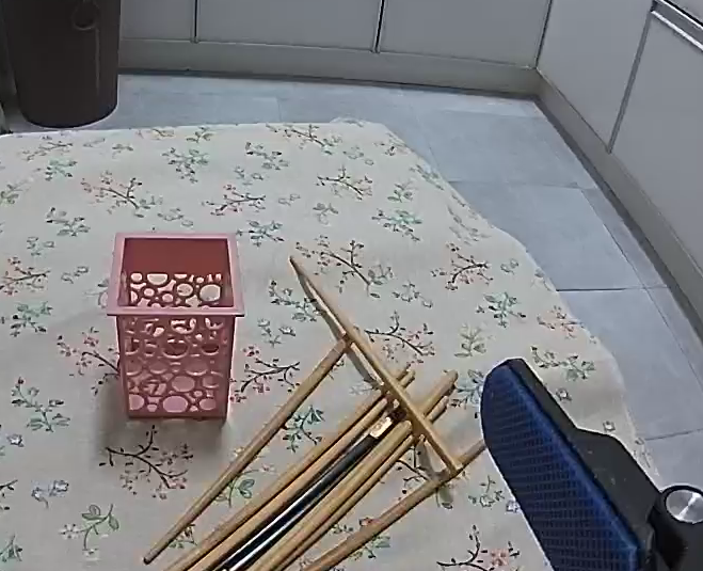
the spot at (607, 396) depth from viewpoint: 49.0 centimeters
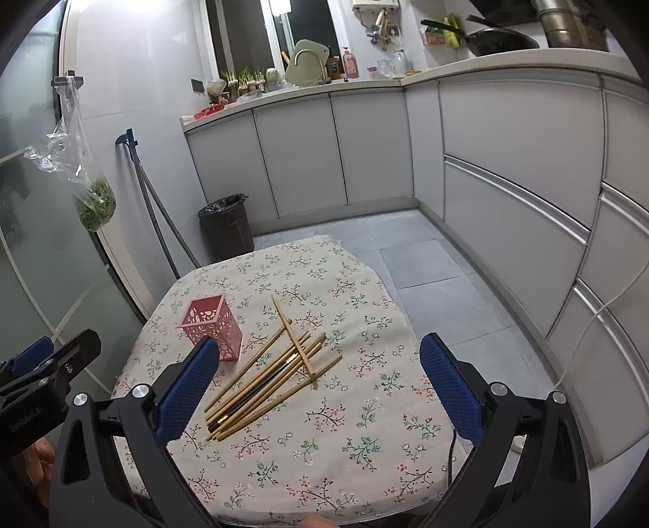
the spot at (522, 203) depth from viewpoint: 50.3 centimeters
